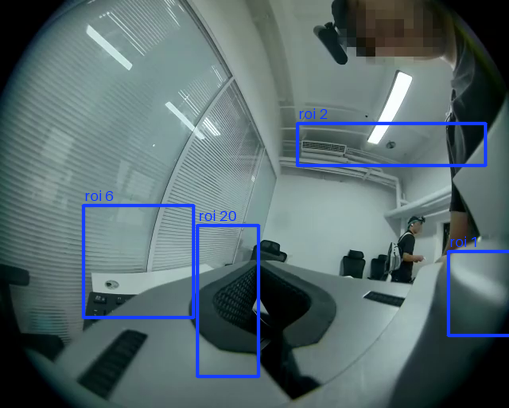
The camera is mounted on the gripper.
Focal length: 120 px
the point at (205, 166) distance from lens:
0.80m
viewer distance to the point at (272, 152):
1.99m
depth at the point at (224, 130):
0.88m
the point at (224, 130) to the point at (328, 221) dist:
2.38m
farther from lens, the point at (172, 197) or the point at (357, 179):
The point at (357, 179)
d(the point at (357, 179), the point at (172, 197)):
3.27m
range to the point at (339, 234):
2.09m
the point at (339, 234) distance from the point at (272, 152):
2.05m
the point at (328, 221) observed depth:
2.20m
